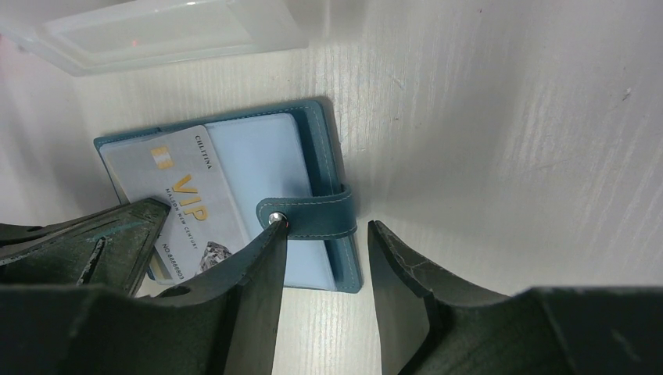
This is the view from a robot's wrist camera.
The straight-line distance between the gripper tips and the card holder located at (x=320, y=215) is 0.6 centimeters.
